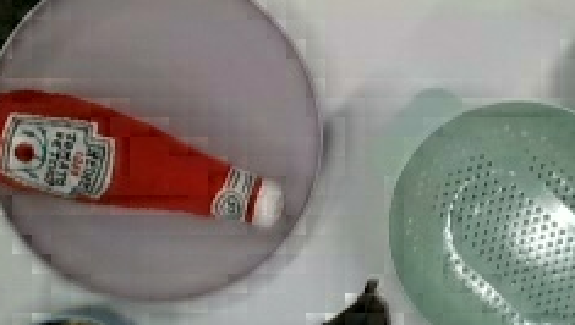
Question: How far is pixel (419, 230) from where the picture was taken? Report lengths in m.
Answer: Roughly 0.548 metres.

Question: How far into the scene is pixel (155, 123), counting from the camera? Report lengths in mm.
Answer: It's about 593 millimetres away.

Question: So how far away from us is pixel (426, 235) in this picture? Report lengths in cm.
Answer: Its depth is about 54.9 centimetres.

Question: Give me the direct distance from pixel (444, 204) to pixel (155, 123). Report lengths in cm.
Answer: About 23.0 centimetres apart.

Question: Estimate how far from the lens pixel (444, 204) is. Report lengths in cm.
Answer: 55.3 centimetres from the camera.

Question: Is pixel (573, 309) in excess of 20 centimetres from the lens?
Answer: Yes.

